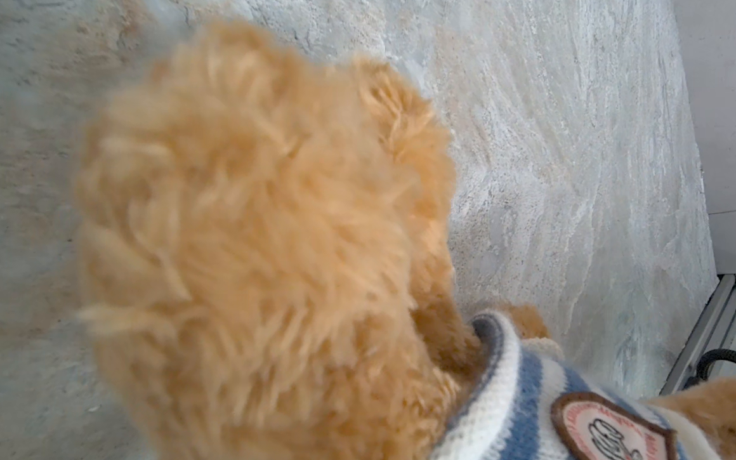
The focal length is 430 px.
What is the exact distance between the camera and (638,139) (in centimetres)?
37.5

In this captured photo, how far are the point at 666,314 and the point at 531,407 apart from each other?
378 millimetres

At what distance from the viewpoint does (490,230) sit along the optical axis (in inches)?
9.15

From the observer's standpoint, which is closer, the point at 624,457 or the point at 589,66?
the point at 624,457

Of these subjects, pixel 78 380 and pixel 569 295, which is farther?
pixel 569 295

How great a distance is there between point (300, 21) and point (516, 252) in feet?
0.53

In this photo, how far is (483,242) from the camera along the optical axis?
0.23m

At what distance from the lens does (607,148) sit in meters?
0.33

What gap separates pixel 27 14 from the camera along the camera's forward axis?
0.12m

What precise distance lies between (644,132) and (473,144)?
25.3 cm

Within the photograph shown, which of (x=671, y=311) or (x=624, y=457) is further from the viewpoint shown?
(x=671, y=311)

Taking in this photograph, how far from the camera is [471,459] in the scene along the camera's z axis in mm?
84

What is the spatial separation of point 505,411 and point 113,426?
0.11 metres

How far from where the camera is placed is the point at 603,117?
0.33 metres

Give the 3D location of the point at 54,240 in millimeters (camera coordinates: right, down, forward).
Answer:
(-83, 3, 118)

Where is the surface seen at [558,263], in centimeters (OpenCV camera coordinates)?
(12.5, 2.2, 27.2)

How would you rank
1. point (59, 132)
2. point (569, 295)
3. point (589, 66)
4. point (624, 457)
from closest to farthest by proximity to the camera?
point (624, 457), point (59, 132), point (569, 295), point (589, 66)

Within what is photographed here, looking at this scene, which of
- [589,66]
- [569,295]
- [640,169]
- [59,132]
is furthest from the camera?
[640,169]

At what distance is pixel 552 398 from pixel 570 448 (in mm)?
13

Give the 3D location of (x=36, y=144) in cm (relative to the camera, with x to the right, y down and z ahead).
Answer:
(-8.6, -2.0, 11.8)

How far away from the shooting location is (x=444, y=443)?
0.269 feet

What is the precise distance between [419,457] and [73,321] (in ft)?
0.32

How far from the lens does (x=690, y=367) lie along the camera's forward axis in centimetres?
40.4
